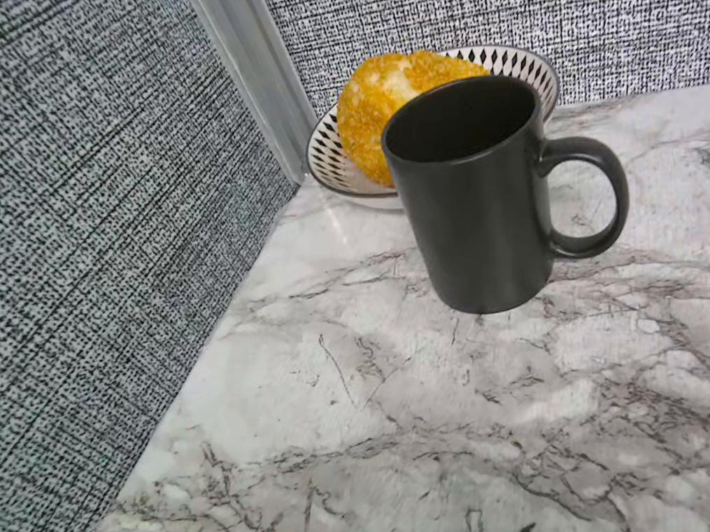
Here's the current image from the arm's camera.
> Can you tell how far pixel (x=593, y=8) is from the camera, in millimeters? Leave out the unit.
394
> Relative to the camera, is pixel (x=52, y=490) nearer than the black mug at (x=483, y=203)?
No
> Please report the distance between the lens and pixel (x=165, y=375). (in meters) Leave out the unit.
0.396
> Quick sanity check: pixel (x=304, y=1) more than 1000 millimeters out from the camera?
No
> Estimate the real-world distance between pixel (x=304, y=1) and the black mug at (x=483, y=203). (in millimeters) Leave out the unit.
344
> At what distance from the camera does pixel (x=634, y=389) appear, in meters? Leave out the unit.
0.195
